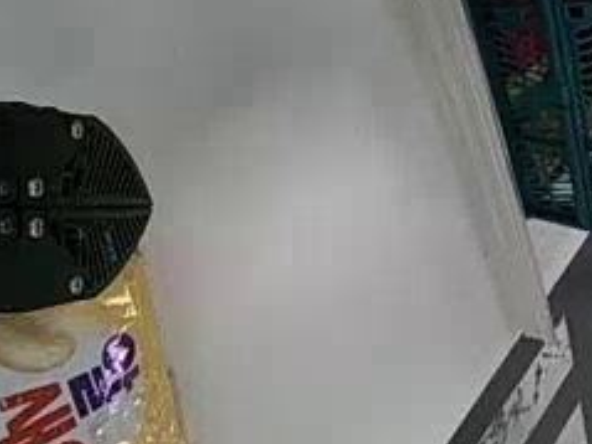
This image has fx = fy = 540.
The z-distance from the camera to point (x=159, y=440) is 235 millimeters.
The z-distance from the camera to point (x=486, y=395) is 2203 millimeters.
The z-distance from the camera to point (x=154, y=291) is 284 millimeters.
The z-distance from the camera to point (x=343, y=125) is 341 millimeters.
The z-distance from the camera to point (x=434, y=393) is 480 millimeters.
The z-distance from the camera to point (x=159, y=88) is 262 millimeters.
